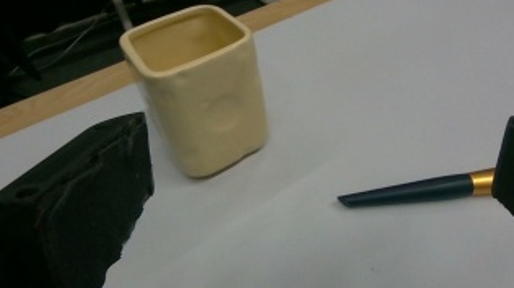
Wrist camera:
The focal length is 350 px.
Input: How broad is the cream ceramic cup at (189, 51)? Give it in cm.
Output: 8.0 cm or so.
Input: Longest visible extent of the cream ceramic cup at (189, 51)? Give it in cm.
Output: It's about 12.9 cm long.
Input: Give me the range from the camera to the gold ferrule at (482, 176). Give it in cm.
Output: Roughly 26.2 cm.
